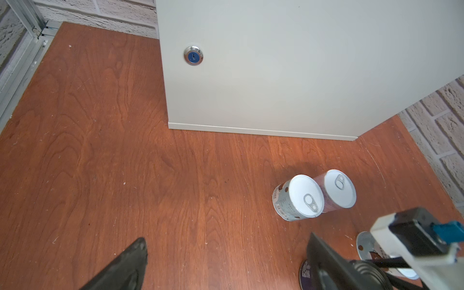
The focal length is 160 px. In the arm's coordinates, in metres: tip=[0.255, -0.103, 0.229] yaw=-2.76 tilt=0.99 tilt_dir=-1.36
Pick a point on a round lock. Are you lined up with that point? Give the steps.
Round lock: at (192, 52)
Going straight down, the gripper lands at: (194, 247)
Offset right in the image ~ -0.037 m
Offset up in the image ~ 0.214 m
Image right, in the arm's axes = (cos(yaw), sin(yaw)) = (cos(-2.76), sin(-2.76)) = (-0.928, -0.372)
Image up, in the arm's axes = (-sin(yaw), cos(yaw)) = (0.372, -0.928)
Move = offset right * image right + offset up * image up = -0.037 * (-0.928, -0.372) + 0.214 * (0.372, -0.928) = (0.114, -0.185) m
Target = tip + move = (0.255, -0.103) + (0.114, -0.185) = (0.369, -0.288) m
Distance to move = sqrt(0.114**2 + (-0.185)**2) = 0.217 m
Lined up (within 0.02 m)? 0.217 >= 0.02, so no
